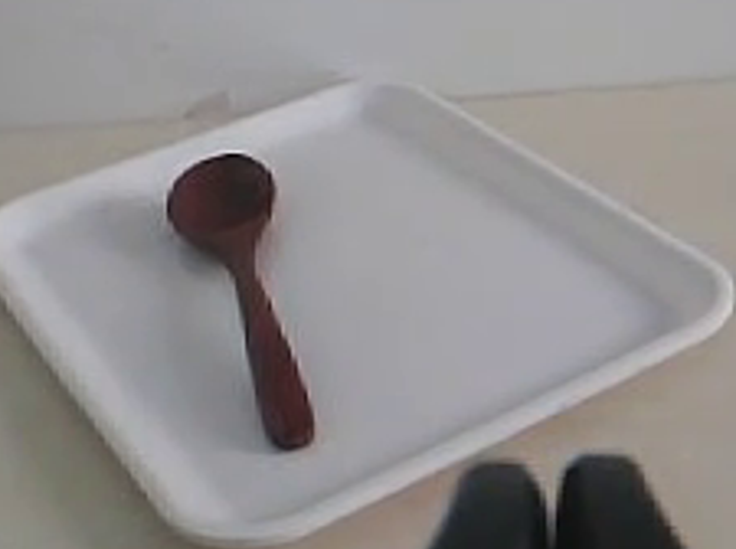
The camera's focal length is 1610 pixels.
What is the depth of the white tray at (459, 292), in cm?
58.6
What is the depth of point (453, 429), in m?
0.484
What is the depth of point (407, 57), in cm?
69.7
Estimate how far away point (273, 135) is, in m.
0.676
